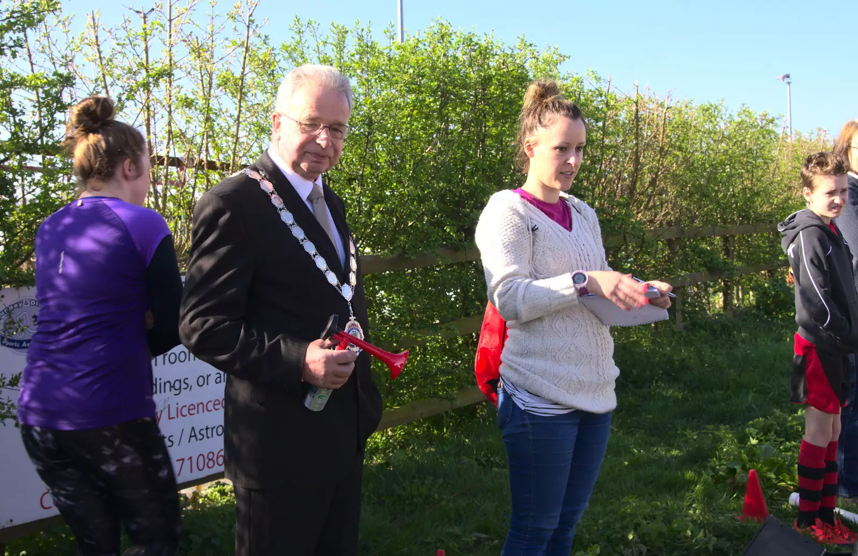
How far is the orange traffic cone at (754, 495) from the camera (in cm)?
396.9
